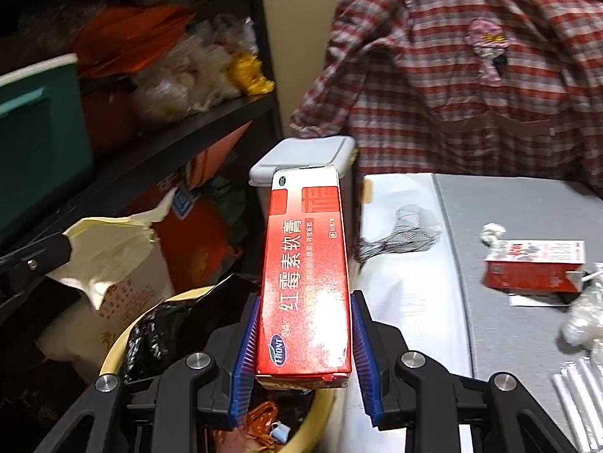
toward the tall red cardboard ointment box at pixel (305, 275), the camera-relative depth direction for the small red-and-white carton at pixel (534, 267): closer
the way the small red-and-white carton at pixel (534, 267) has to move sideways to be horizontally centred in the shot: left.
For the small red-and-white carton at pixel (534, 267) to get to the tall red cardboard ointment box at pixel (305, 275), it must be dragged across the image to the left.
